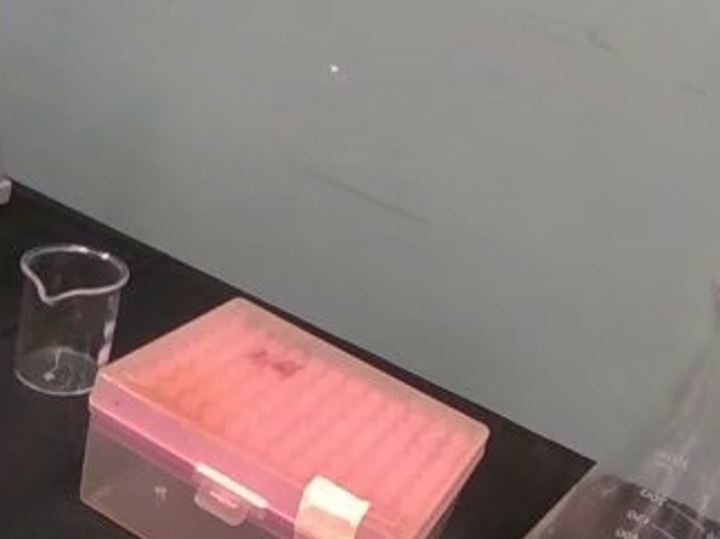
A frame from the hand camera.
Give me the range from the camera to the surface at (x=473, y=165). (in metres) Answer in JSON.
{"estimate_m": 0.670}
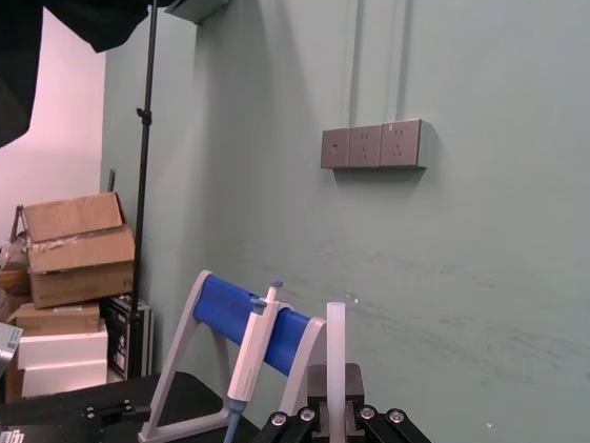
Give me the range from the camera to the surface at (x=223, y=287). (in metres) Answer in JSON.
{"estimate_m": 0.616}
